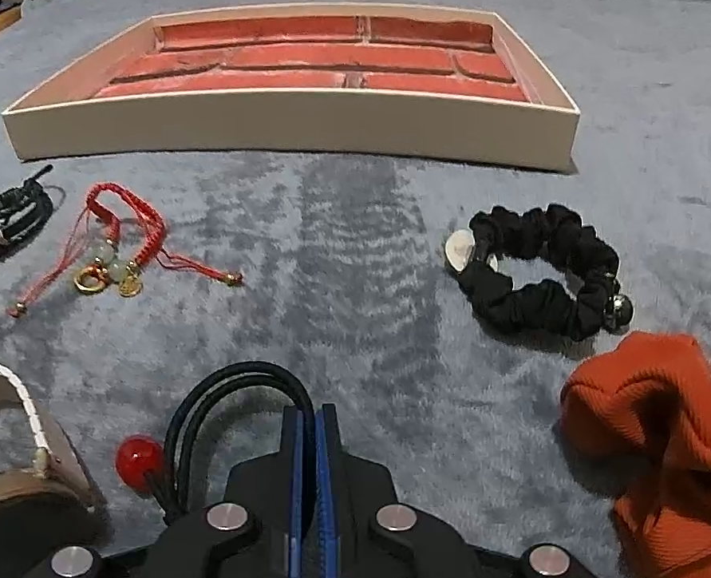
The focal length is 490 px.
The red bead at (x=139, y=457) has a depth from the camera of 0.115 m.
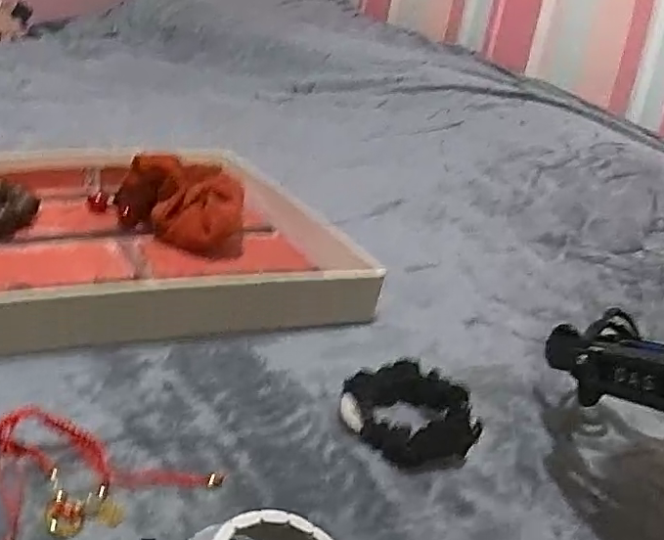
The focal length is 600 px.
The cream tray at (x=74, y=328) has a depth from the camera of 0.264 m.
